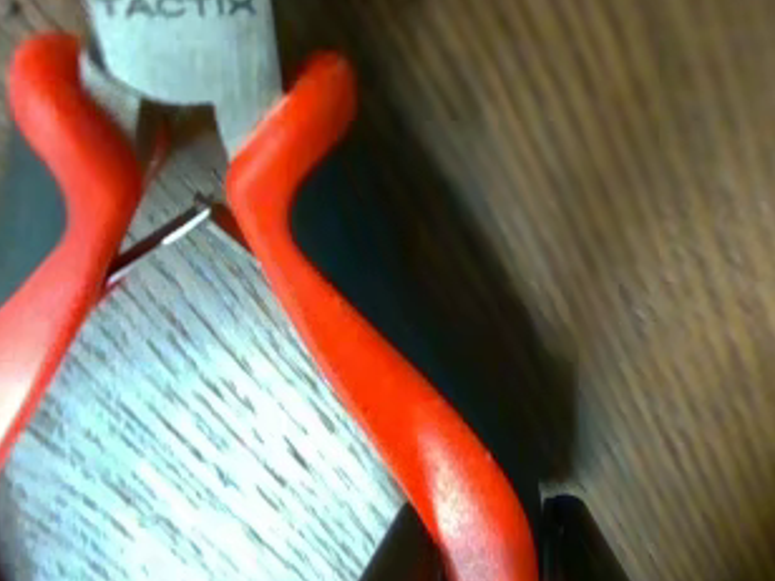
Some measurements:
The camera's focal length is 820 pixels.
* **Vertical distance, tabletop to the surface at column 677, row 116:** 0.0 cm
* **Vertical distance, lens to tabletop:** 7.3 cm
